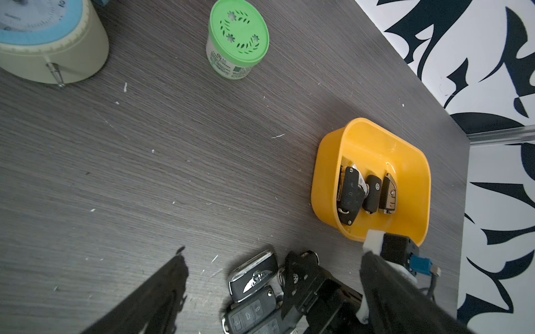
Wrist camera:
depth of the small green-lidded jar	20.7 centimeters.
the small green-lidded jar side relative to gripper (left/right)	Left.
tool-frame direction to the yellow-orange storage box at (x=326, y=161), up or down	Down.
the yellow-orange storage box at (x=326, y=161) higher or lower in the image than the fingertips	Higher.
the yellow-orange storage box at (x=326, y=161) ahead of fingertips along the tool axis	17.9 centimeters.
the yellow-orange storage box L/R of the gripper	Right.
